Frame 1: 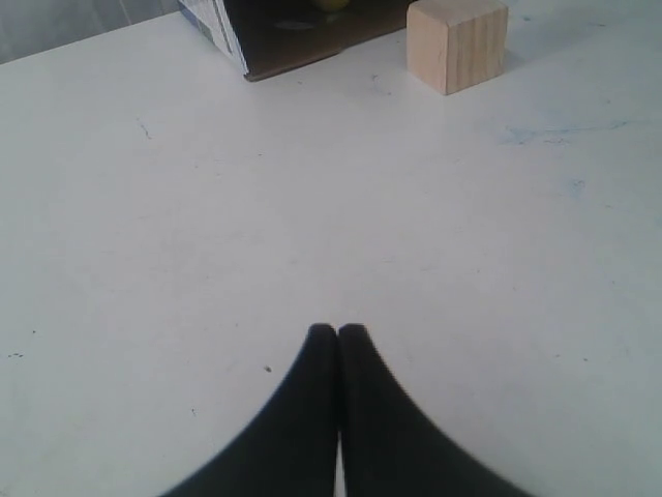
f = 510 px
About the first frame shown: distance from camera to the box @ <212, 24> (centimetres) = 50.3
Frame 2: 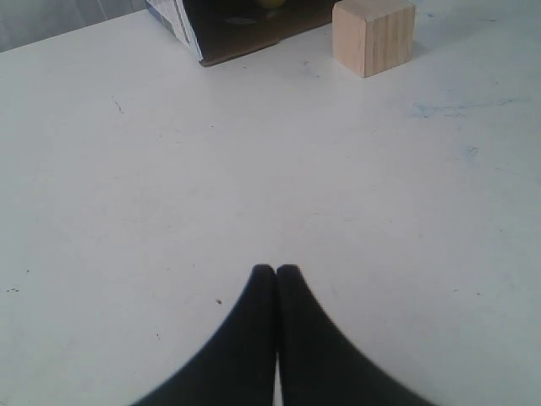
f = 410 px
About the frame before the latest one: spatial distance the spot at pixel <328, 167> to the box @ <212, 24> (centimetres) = 22.1
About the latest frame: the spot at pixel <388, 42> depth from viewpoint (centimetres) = 43.3
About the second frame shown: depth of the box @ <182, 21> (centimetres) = 47.3
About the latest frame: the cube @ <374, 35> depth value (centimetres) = 42.0
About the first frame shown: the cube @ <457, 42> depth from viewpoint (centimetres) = 41.9
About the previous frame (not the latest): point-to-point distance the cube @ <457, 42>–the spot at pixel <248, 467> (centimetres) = 41.3
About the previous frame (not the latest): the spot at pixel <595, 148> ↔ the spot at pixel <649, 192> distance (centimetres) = 5.4
